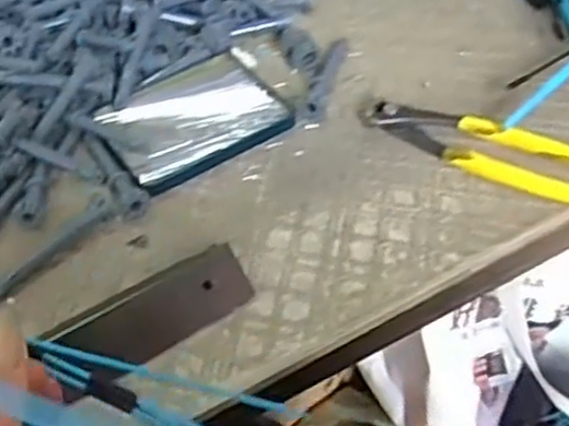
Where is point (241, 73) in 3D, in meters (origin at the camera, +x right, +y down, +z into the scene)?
(-0.034, -0.109, 0.573)

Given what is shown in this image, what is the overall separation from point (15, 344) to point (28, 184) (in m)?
0.26

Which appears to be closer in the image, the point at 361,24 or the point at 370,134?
the point at 370,134

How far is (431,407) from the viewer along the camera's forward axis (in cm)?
85.5

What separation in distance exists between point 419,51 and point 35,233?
1.063ft

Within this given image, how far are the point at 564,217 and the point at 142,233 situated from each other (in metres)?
0.26

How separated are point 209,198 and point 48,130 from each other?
0.13 meters

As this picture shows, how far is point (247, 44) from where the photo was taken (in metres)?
0.61

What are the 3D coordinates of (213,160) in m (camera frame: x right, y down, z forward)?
(-0.050, -0.038, 0.518)

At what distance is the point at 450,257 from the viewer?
1.526ft

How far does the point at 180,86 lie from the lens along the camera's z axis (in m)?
0.56

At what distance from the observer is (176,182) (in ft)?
1.67

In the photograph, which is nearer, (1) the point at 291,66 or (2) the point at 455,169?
(2) the point at 455,169

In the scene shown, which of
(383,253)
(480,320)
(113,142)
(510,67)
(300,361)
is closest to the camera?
(300,361)

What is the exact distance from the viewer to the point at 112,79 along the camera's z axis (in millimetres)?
539

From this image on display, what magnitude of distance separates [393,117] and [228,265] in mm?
172

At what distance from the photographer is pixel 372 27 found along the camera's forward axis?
61.6 cm

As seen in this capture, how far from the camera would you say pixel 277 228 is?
0.48m

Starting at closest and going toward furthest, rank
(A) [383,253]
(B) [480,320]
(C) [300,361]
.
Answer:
(C) [300,361] → (A) [383,253] → (B) [480,320]

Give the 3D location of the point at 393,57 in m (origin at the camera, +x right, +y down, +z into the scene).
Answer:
(0.083, -0.122, 0.590)

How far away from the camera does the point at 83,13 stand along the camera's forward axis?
0.60m

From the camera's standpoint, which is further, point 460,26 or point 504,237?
point 460,26
